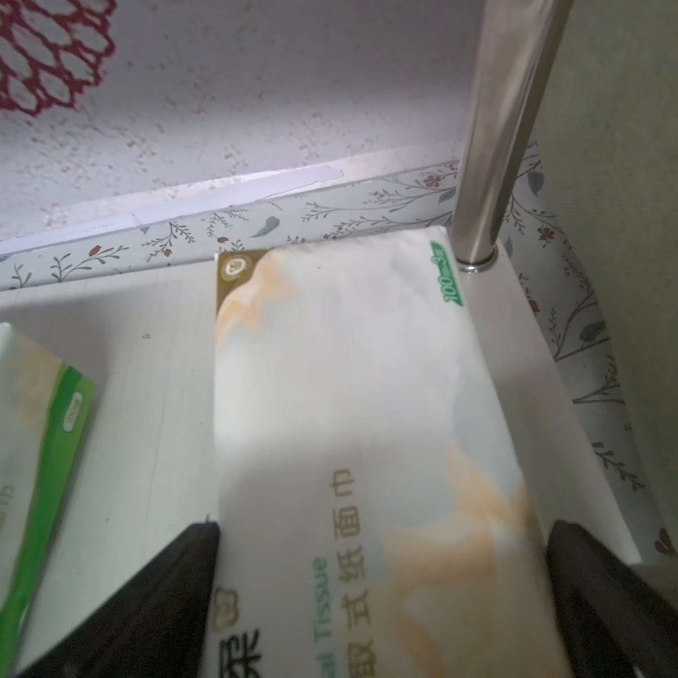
<question>Which side of the shiny leg near column 496, row 118, right or left from the camera's view, is nearer to the end pack near column 363, row 440 for a hand to reach in?</question>
<answer>left</answer>
<question>Would a line sliding down from the top of the photo reach the end pack near column 363, row 440 before the shiny leg near column 496, row 118?</question>
<answer>no</answer>
<question>With the camera held level facing south, which way from centre lies the shiny leg near column 496, row 118, east or west?</question>
<answer>west</answer>
<question>If you scatter-plot the objects' pixel coordinates on matplotlib's default y-up axes without inverting them, which of the shiny leg near column 496, row 118 or the end pack near column 363, row 440 is plotted higher?</question>
<answer>the end pack</answer>
